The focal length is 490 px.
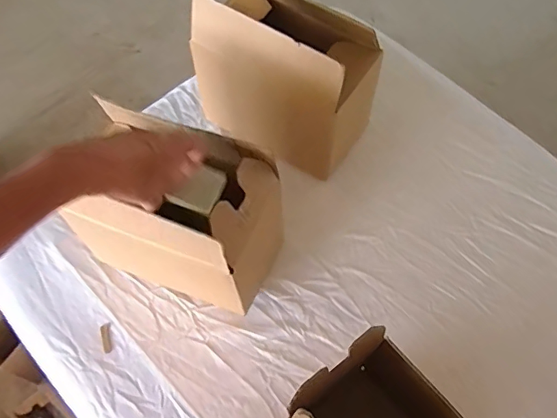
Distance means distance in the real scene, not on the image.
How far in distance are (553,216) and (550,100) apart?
124.1cm

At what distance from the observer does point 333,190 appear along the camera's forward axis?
0.77 metres

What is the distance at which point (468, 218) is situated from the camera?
0.73 m

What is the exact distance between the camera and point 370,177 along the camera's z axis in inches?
30.63

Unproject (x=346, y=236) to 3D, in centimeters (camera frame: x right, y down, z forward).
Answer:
(10.3, 4.3, 73.4)

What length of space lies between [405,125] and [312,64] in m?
0.27

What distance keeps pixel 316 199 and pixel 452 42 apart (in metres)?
1.35

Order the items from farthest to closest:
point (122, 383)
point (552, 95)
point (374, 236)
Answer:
1. point (552, 95)
2. point (374, 236)
3. point (122, 383)

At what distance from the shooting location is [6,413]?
3.718 feet

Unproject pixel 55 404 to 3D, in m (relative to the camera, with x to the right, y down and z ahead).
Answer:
(-0.521, 0.461, 1.161)

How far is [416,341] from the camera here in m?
0.66

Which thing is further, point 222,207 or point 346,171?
point 346,171

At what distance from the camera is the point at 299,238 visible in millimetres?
724

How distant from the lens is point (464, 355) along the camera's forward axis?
2.125 feet

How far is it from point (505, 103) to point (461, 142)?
3.631 feet

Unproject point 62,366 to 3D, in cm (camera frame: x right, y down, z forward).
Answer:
(-28.9, 21.4, 66.9)

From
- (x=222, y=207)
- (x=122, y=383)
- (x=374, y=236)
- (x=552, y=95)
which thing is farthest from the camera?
(x=552, y=95)

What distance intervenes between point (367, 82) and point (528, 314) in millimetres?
401

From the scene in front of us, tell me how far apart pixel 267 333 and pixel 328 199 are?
0.23 meters

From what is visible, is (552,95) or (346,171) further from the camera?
(552,95)

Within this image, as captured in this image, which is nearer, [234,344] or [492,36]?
[234,344]

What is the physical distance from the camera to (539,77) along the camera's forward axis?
1759 mm

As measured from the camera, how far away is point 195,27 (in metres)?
0.68
